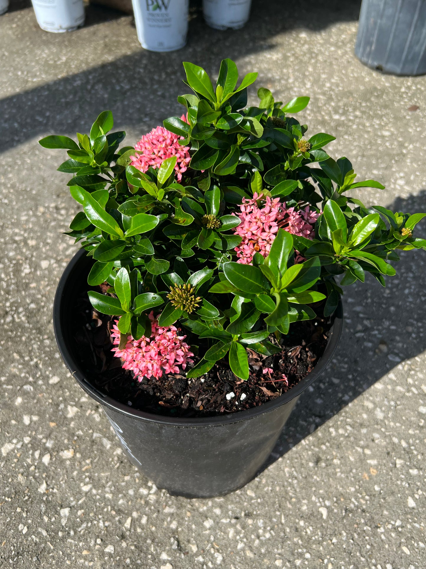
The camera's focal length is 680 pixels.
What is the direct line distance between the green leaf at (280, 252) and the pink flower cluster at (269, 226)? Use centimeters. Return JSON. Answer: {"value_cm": 5.1}
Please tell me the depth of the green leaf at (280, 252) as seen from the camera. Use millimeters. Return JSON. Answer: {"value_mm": 510}
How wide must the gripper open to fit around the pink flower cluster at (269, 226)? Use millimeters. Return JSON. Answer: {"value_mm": 69}
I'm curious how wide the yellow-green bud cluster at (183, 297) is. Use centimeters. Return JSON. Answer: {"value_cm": 2.7}
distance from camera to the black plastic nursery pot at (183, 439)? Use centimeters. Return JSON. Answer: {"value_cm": 62.5}
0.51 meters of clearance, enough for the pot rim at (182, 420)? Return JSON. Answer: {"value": true}
